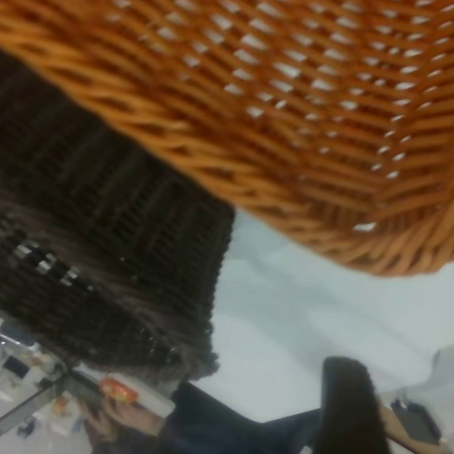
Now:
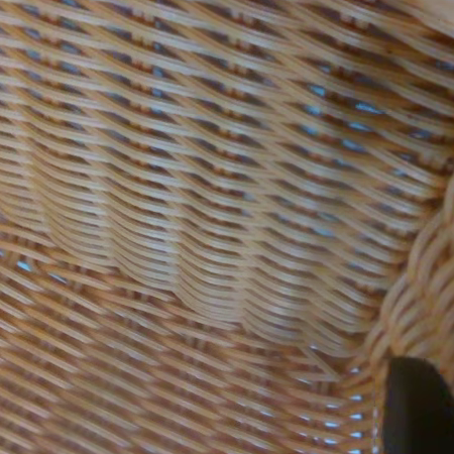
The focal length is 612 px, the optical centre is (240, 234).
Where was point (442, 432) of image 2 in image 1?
on the gripper
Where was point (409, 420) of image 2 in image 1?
on the gripper
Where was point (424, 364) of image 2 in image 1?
on the gripper
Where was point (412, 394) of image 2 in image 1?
on the gripper
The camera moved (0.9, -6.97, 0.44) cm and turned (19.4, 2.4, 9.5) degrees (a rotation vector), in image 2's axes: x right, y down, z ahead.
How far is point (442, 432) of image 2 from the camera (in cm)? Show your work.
Same point in image 1: it moves with the camera, so can't triangulate
Estimated depth ~ 9.4 cm
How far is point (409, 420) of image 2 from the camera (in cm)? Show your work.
Same point in image 1: it moves with the camera, so can't triangulate
Estimated depth ~ 10.0 cm
